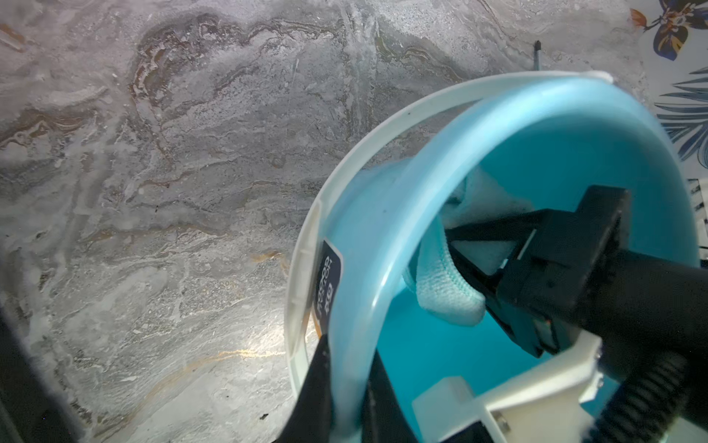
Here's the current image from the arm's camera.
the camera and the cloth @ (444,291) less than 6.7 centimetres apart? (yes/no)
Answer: No.
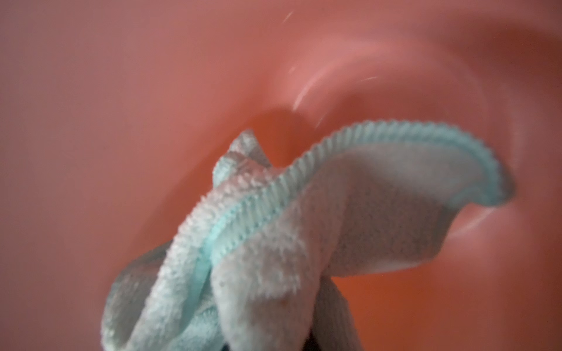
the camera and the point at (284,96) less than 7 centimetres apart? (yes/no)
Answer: No.
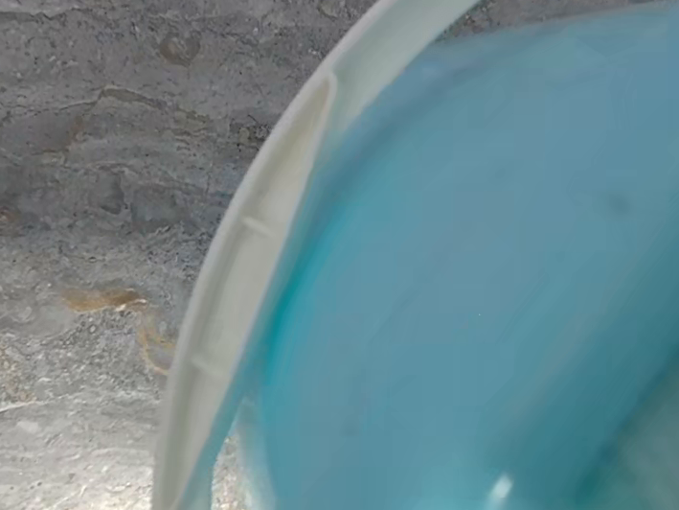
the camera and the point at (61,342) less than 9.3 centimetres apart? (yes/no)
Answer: No.
